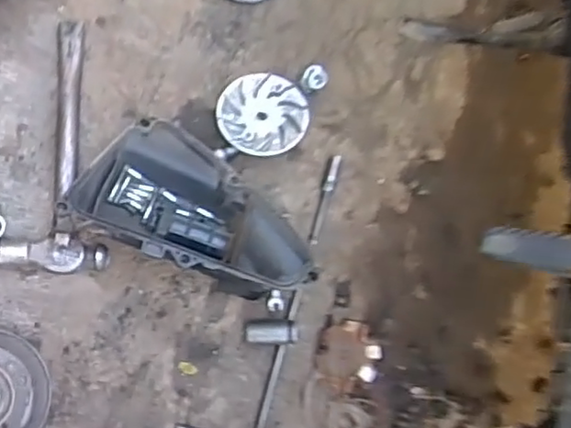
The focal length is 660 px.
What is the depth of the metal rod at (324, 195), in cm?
83.1
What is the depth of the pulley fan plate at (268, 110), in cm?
82.4
